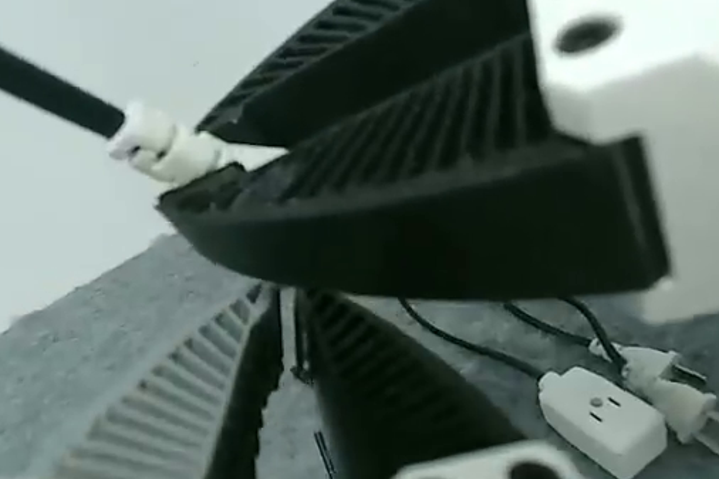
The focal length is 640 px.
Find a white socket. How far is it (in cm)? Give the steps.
Location: (597, 420)
Opposite edges: (576, 449), (621, 388)
Span in pixels = sqrt((621 - 576)**2 + (449 - 388)**2) = 76 px
Real span ~ 3.4 cm
Distance = focal length * real span / span in pixels = 640 * 3.4 / 76 = 28.6 cm
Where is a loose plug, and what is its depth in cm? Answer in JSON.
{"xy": [687, 412], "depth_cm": 28.8}
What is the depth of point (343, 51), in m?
0.106
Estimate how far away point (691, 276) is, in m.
0.062
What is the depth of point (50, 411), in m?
0.395
